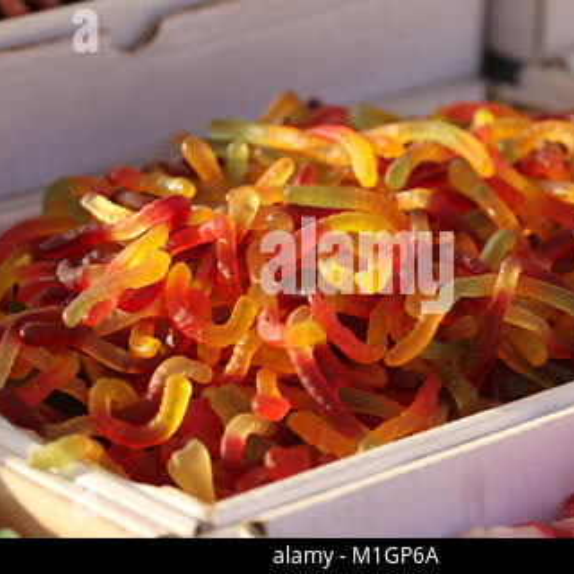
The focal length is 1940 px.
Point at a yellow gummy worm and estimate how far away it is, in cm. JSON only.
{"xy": [438, 137], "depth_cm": 84.6}
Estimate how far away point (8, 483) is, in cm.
68.8
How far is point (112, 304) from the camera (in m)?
0.755
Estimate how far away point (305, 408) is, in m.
0.753
